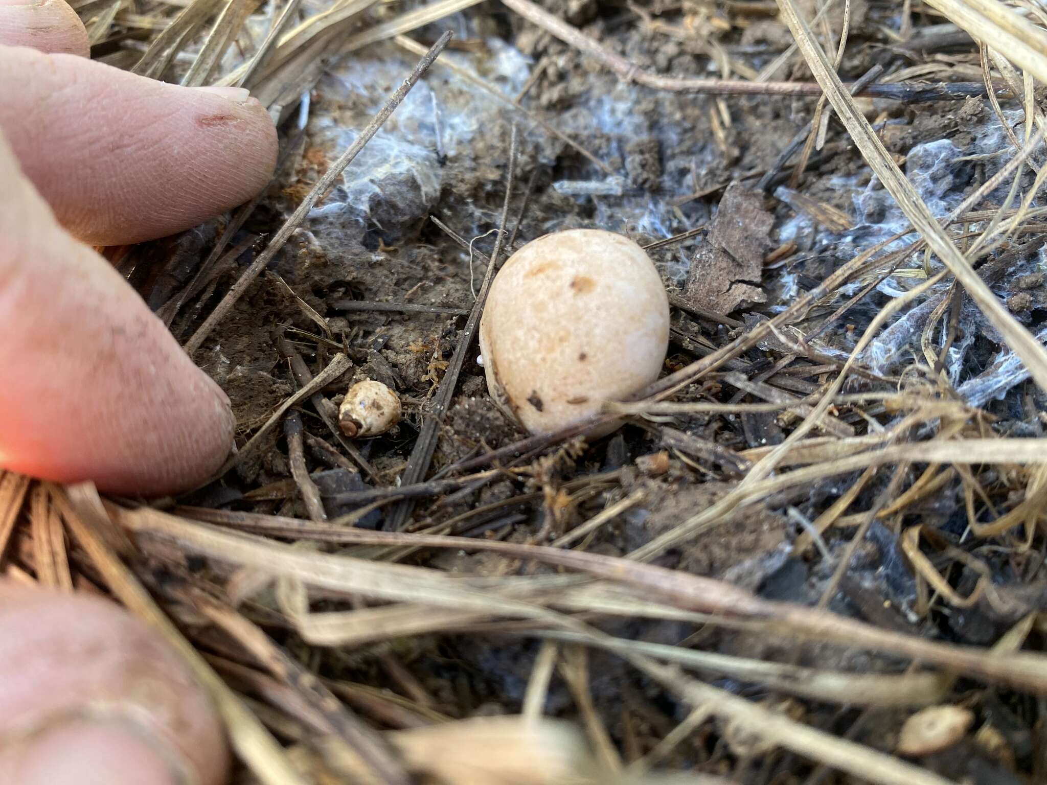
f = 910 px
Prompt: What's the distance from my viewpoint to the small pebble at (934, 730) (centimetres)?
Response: 7.6

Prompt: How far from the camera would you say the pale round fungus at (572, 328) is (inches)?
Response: 3.7

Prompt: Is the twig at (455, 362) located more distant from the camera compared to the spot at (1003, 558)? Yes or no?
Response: yes

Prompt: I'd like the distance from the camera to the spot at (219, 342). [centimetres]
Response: 11.3

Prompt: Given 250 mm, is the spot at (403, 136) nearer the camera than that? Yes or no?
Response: yes

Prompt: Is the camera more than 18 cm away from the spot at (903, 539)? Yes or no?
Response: no

